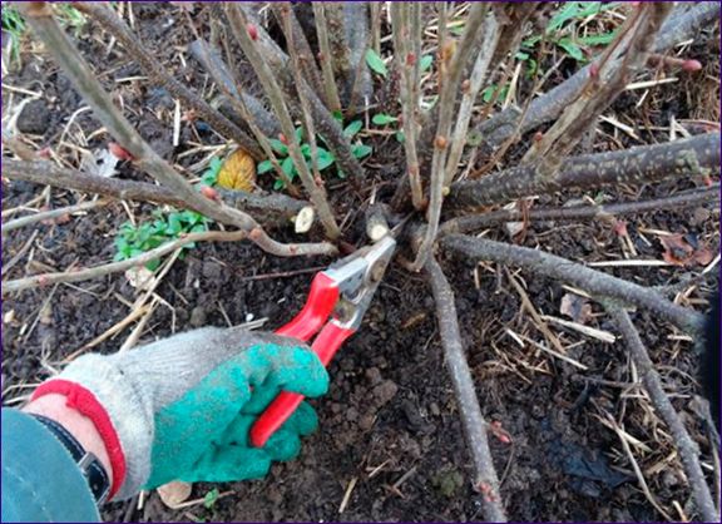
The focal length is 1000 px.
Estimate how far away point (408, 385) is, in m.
0.86
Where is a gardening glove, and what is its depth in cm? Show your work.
Pixel: (192, 405)
Edge pixels: (34, 398), (325, 390)
Size in the image = sqrt((325 - 34)^2 + (398 - 390)^2) = 291 px
True size ≈ 21.9 cm
Depth = focal length * true size / size in the image = 1000 * 21.9 / 291 = 75.3 cm
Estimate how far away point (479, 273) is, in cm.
89.2
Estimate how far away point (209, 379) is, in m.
0.75
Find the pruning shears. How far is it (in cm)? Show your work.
Pixel: (344, 322)
Edge pixels: (253, 445), (386, 235)
Size in the image = sqrt((386 - 253)^2 + (445 - 235)^2) = 249 px
True size ≈ 19.5 cm
Depth = focal length * true size / size in the image = 1000 * 19.5 / 249 = 78.3 cm
